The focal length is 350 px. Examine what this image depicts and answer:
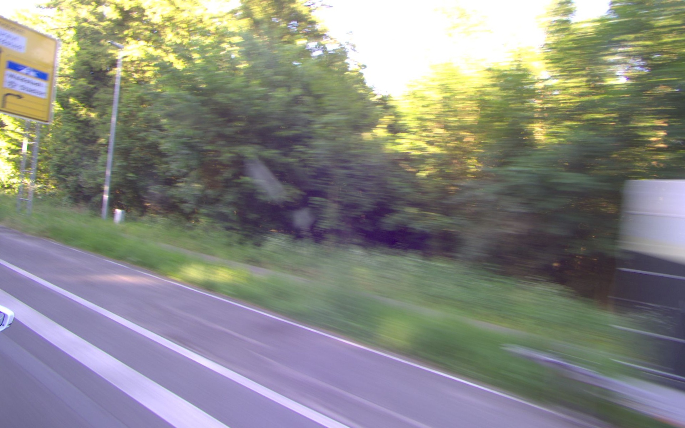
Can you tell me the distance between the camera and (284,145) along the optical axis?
14.1 m

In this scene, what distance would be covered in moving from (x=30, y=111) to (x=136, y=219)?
7.54 m

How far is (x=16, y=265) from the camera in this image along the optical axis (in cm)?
640

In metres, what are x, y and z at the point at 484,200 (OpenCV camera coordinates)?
(3.86, -0.60, 9.68)

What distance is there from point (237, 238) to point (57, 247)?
19.7 feet

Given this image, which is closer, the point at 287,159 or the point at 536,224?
the point at 536,224

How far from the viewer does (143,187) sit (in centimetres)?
1802

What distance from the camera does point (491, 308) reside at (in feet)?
26.3

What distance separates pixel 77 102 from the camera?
66.8ft

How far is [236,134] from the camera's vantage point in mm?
13265

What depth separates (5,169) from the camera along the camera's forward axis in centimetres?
2782

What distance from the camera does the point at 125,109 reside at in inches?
735

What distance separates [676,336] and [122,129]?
22.6 meters

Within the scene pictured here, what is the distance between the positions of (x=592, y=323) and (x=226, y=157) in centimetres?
1096

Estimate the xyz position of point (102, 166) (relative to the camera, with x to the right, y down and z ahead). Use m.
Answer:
(-13.48, -3.07, 19.65)

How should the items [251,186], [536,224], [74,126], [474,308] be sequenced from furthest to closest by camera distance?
[74,126]
[251,186]
[536,224]
[474,308]

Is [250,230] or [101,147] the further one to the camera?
[101,147]

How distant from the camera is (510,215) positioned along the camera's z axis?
9201mm

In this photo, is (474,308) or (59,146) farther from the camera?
(59,146)

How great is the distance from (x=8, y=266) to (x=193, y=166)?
6.63 meters

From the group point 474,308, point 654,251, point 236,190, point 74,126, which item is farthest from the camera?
point 74,126

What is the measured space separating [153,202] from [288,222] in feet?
28.0

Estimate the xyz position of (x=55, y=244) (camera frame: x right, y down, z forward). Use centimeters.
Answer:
(-771, 55, 939)
